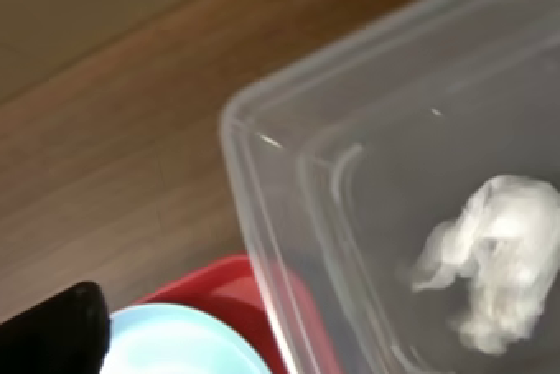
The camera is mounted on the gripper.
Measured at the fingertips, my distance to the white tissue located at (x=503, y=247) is 194 mm.
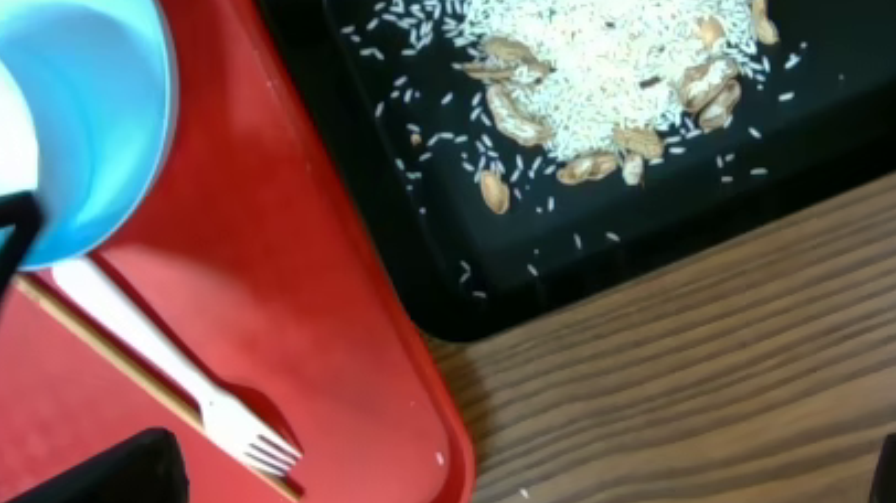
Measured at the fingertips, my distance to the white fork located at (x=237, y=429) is 303 mm.
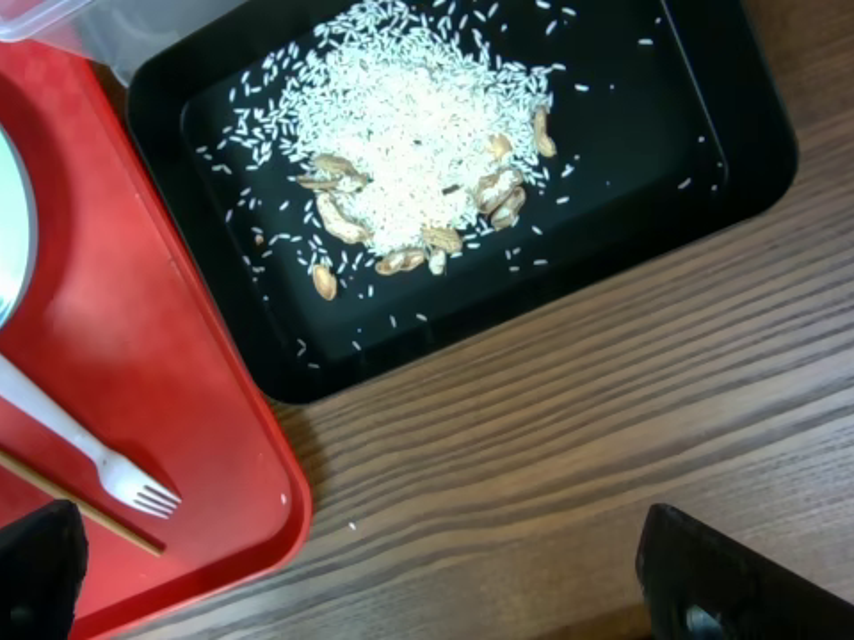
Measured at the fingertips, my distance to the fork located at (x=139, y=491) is 298 mm.
